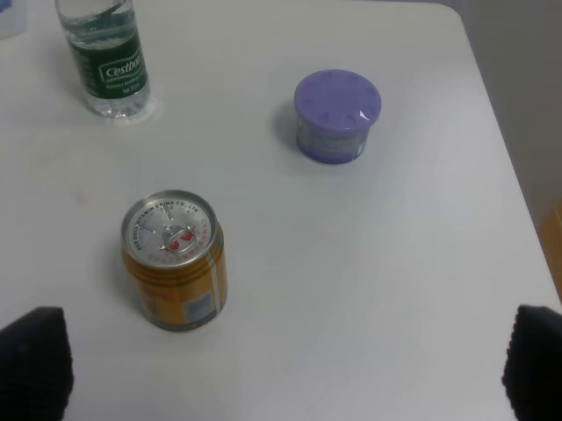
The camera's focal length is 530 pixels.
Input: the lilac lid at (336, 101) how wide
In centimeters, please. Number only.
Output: 7
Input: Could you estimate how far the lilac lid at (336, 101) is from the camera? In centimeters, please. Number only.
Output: 46
